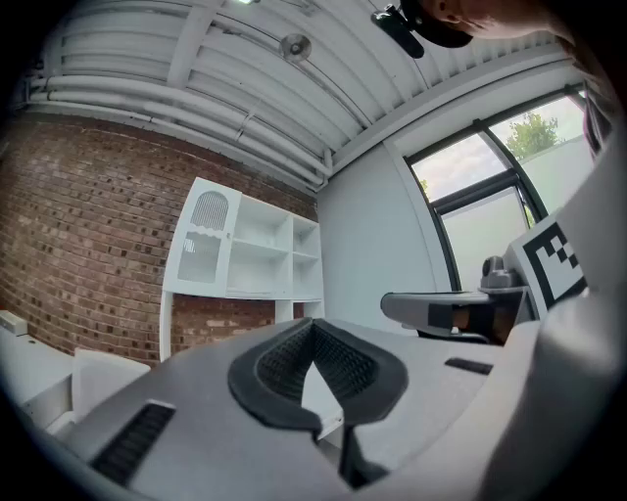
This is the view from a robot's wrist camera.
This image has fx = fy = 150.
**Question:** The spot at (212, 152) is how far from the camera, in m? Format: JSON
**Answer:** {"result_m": 1.118}

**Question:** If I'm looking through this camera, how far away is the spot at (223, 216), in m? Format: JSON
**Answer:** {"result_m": 0.776}

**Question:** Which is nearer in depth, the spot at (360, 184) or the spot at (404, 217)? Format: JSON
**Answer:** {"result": "spot at (404, 217)"}

